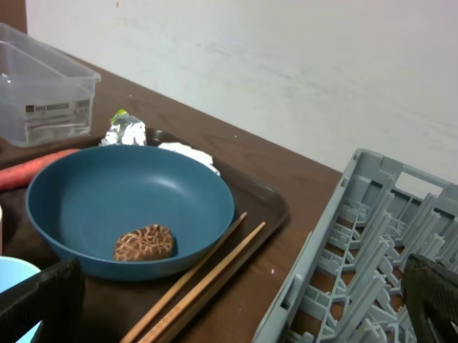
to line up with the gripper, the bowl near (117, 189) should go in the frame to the right.
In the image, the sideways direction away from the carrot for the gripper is right.
